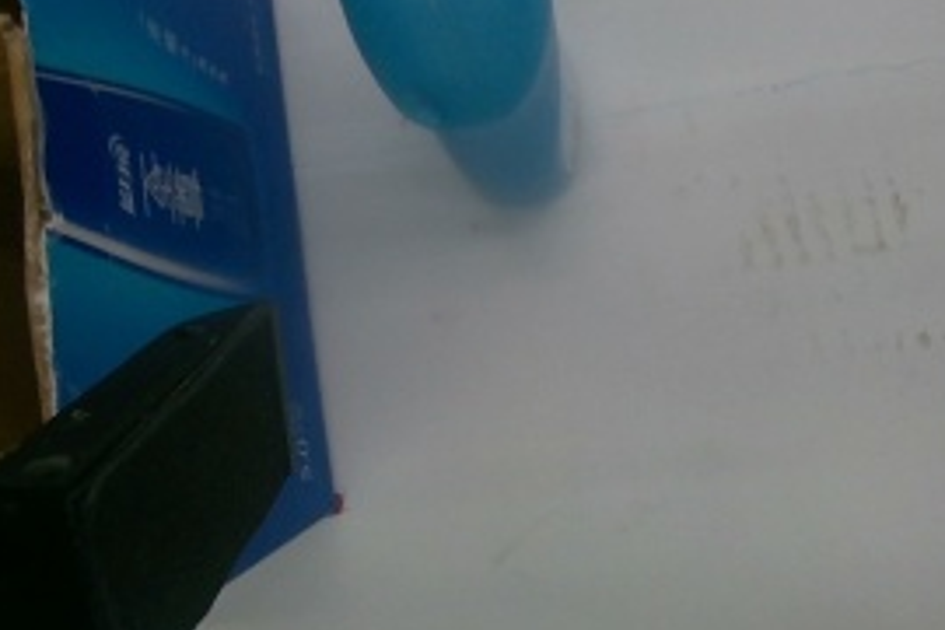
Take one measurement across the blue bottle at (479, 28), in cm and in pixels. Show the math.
Physical span ≈ 4.9 cm
Opposite edges: (354, 38), (549, 23)
Apparent span = √((549 − 354)² + (38 − 23)²) = 196 px
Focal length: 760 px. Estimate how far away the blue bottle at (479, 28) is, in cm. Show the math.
Depth = focal length × physical span ÷ apparent span = 760 × 4.9 ÷ 196 = 19.0 cm
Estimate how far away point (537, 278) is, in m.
0.339
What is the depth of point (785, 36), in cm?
33.7
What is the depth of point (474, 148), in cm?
23.0
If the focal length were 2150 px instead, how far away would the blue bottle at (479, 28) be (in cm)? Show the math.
Depth = focal length × physical span ÷ apparent span = 2150 × 4.9 ÷ 196 = 53.8 cm
